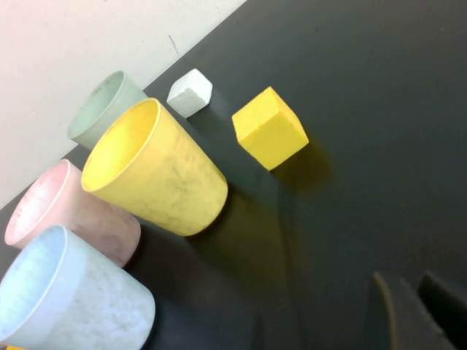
Is the green cup seen at 117,94's center x pixel coordinate greater than the white block seen at 190,92's?
No.
If the photo is cropped starting at the lower edge, would the yellow cup seen at 147,167 be removed before the green cup seen at 117,94?
Yes.
Trimming a strip off just one side edge, which side, left or right, would you crop to cut out the white block seen at 190,92 but keep the green cup seen at 117,94?
Right.
Reading the picture as a north-up map, is the yellow cup seen at 147,167 further north than the white block seen at 190,92?
No.
Is the left half of the image free of the yellow cup seen at 147,167?
No.
